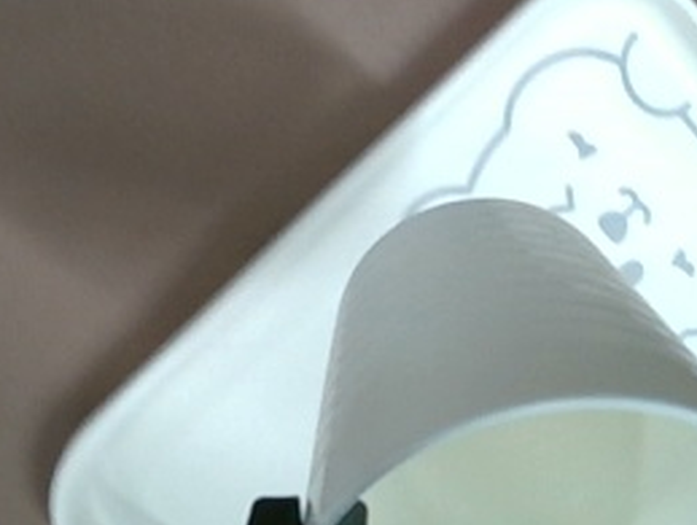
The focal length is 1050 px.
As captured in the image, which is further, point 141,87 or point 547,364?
point 141,87

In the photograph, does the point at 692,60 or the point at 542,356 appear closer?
the point at 542,356

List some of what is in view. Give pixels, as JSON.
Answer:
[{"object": "cup", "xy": [579, 407]}]

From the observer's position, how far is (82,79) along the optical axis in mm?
252

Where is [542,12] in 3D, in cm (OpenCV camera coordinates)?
(5.0, -6.4, 26.2)

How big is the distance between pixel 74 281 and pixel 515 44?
12.8 centimetres

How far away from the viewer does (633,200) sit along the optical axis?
0.948 feet

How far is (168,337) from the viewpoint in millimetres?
279

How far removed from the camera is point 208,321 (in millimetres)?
271

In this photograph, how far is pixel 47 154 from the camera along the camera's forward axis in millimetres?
256

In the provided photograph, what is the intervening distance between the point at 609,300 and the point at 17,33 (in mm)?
156

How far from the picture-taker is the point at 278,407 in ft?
0.944

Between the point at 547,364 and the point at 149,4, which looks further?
the point at 149,4

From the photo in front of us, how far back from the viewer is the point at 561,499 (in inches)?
8.07

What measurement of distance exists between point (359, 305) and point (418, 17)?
0.096 meters

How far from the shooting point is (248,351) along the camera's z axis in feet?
0.919

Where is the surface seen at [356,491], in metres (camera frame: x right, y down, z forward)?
(0.001, 0.029, 0.137)

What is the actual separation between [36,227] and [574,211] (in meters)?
0.142
